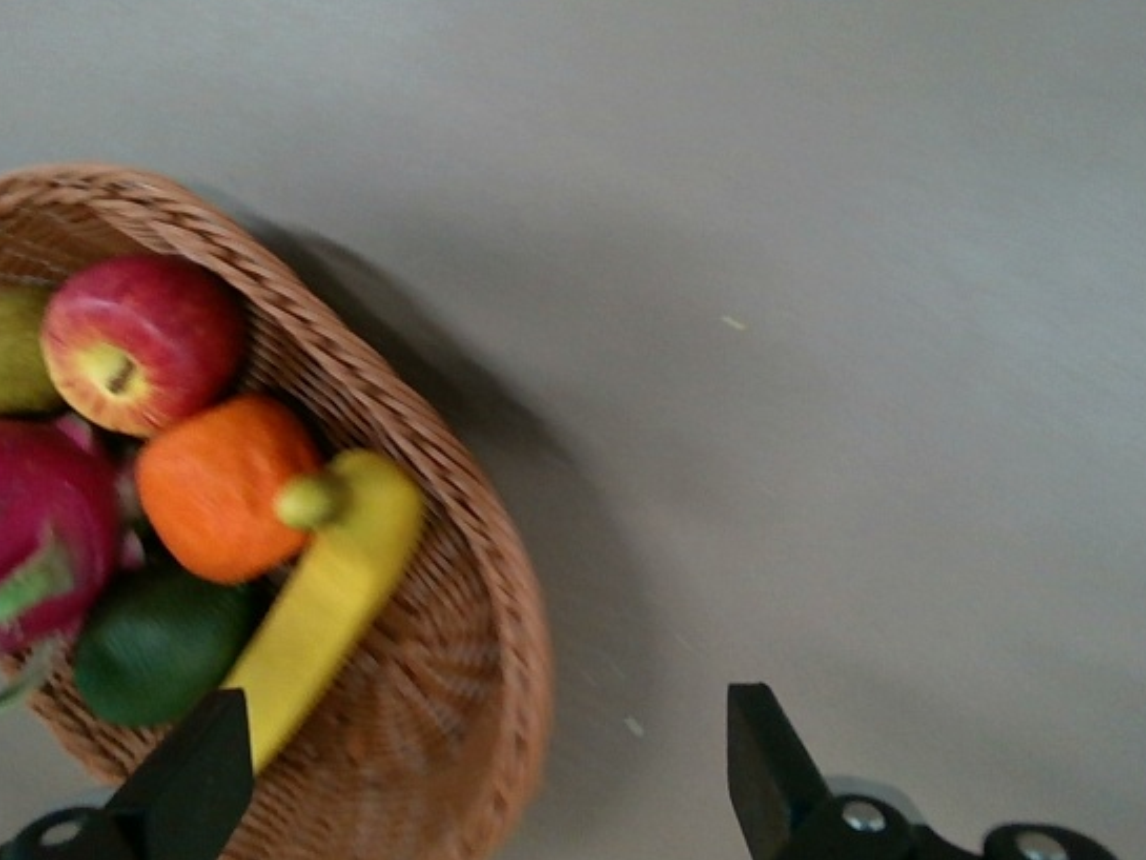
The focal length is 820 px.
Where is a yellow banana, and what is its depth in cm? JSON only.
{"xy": [366, 509], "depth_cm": 29.7}
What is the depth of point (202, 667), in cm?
33.5
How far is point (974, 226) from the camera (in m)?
0.282
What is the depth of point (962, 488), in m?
0.297
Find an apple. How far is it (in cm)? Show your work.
Position in the image: (144, 331)
Endpoints: (105, 261), (183, 417)
Size in the image = √((183 - 105)² + (417 - 261)²) = 174 px
Actual size ≈ 6.7 cm
Distance = focal length × actual size / size in the image = 820 × 6.7 / 174 = 31.6 cm
